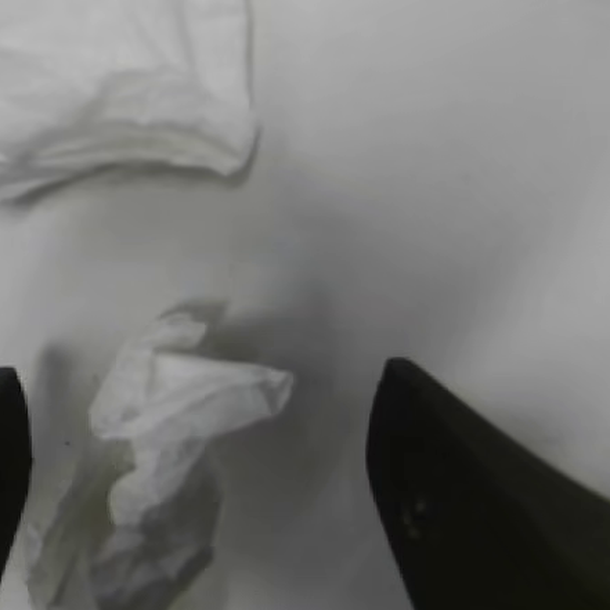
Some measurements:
[request] From this vantage point, how far off is the white waste paper at 15,82 in cm?
[reply] 10
[request] Across and up/down, how far is the white waste paper at 15,82 from where the TCP is pointing in cm? Positive means right and up.
[reply] [-3, 6]
